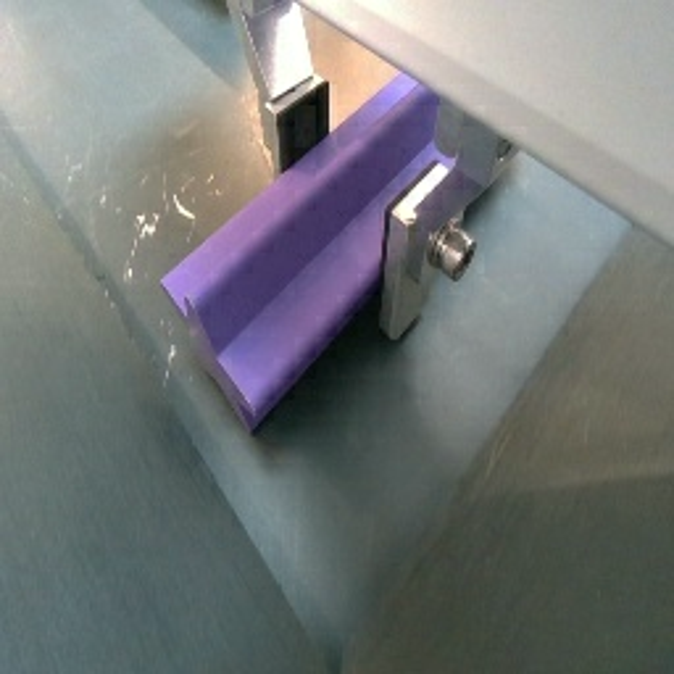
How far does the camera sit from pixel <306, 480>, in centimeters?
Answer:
I'd estimate 12.4 cm.
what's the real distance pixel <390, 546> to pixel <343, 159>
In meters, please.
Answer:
It's about 0.091 m.
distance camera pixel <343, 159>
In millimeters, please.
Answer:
Maybe 135 mm.
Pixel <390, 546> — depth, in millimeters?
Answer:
Looks like 116 mm.
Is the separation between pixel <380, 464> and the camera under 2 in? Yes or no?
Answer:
No.
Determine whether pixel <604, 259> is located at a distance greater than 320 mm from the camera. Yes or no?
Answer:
No.
